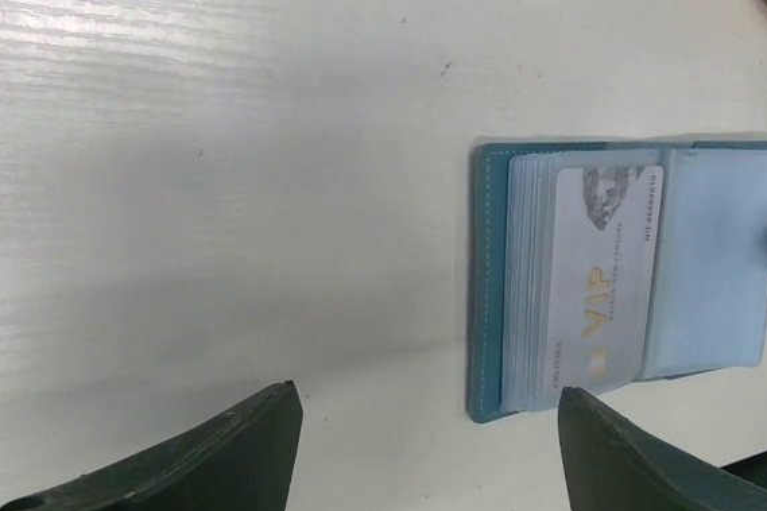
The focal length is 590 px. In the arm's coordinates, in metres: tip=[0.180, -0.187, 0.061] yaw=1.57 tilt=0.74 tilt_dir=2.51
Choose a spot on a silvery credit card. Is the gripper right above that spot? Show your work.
Silvery credit card: pixel (609, 196)
Where the gripper would land: (357, 333)
Gap right in the image ≈ 0.092 m
Gap up in the image ≈ 0.043 m
Image right, in the arm's axes = (cos(yaw), sin(yaw)) = (cos(1.57), sin(1.57)) = (0.001, 1.000)
Image up, in the arm's axes = (-sin(yaw), cos(yaw)) = (-1.000, 0.001)
Move = gap right · image right + gap up · image up = 0.092 · (0.001, 1.000) + 0.043 · (-1.000, 0.001) = (-0.043, 0.092) m
Goal = tip + move = (0.180, -0.187) + (-0.043, 0.092) = (0.137, -0.095) m
Length of the move = √((-0.043)² + 0.092²) = 0.102 m
Lined up (within 0.02 m)? 0.102 ≥ 0.02, so no
